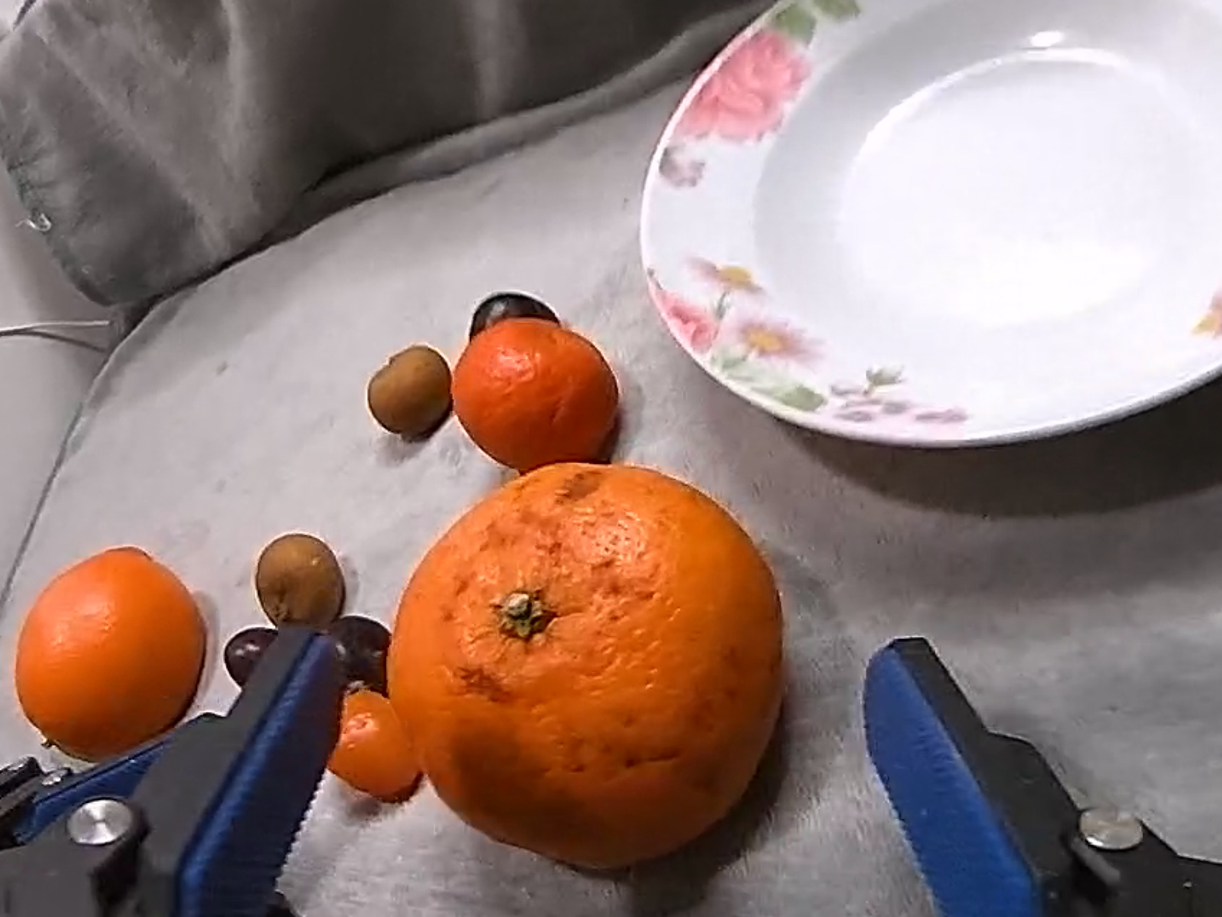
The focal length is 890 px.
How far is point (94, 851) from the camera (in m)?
0.066
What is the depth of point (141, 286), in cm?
47.4
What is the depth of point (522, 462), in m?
0.214
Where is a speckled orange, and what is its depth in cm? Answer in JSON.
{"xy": [585, 648], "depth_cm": 12.9}
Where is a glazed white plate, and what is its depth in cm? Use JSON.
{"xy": [1033, 166], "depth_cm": 18.3}
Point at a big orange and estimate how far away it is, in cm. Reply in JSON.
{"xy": [113, 635], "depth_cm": 24.6}
